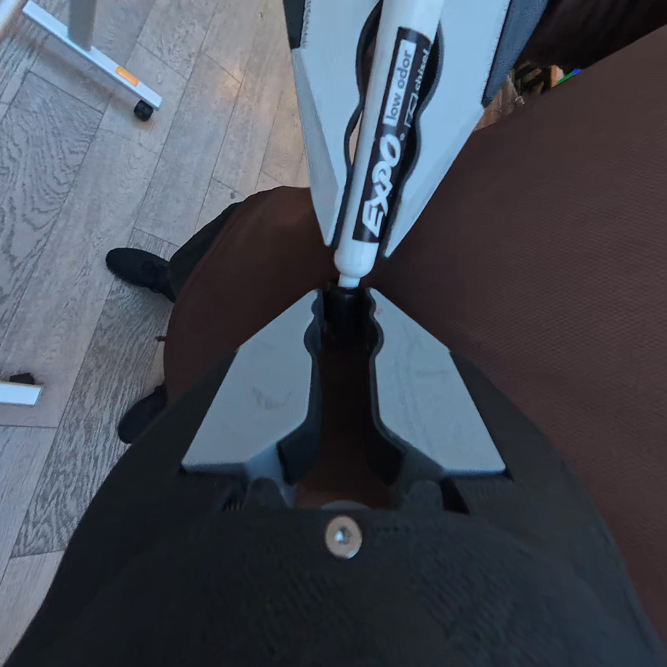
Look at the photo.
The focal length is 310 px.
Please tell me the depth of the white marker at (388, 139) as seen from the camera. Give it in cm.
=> 10.3
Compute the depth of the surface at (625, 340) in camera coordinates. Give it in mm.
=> 110
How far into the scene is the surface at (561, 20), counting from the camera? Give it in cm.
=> 20.7
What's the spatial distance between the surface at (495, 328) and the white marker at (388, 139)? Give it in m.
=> 0.087
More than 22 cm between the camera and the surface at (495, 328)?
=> nope
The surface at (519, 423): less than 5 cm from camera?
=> nope
